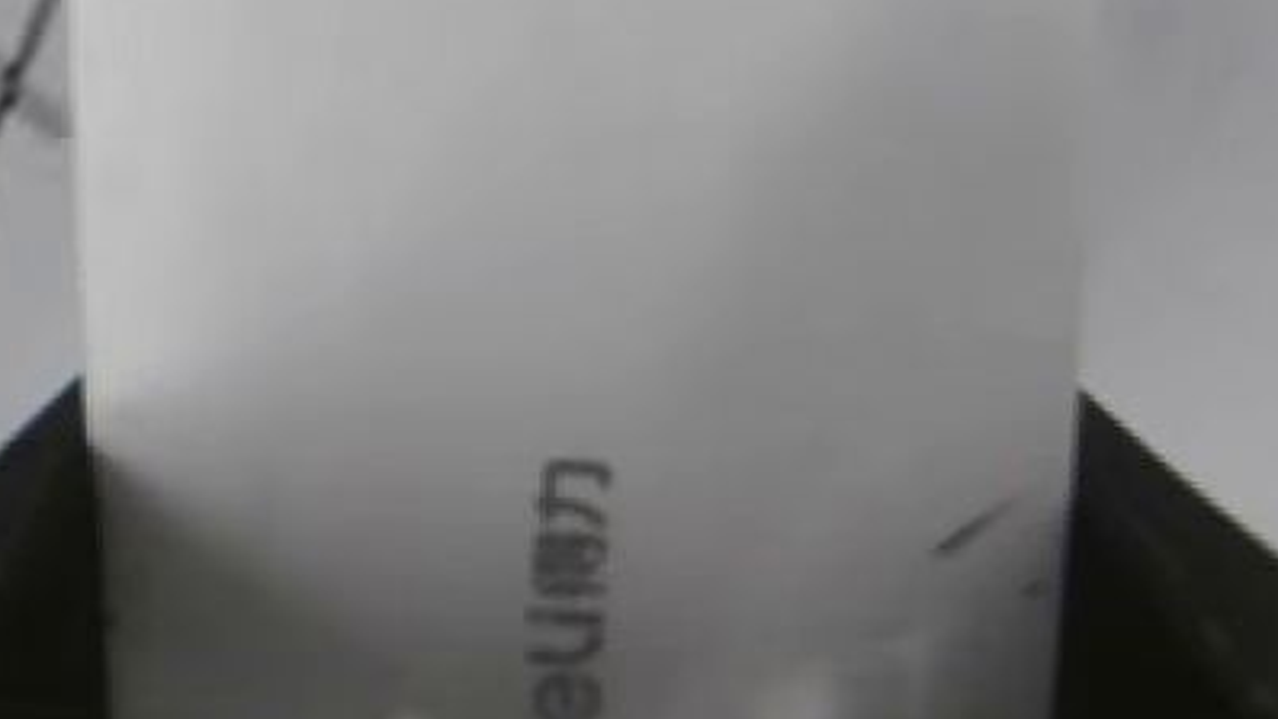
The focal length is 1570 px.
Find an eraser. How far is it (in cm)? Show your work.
Position in the image: (576, 62)
Edges: (78, 213), (1083, 213)
Size in pixels = 1083 − 78 = 1005 px
Actual size ≈ 6.1 cm
Distance = focal length × actual size / size in pixels = 1570 × 6.1 / 1005 = 9.5 cm
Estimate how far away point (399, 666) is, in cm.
9.8
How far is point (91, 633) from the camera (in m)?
0.098
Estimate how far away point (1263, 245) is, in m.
0.242
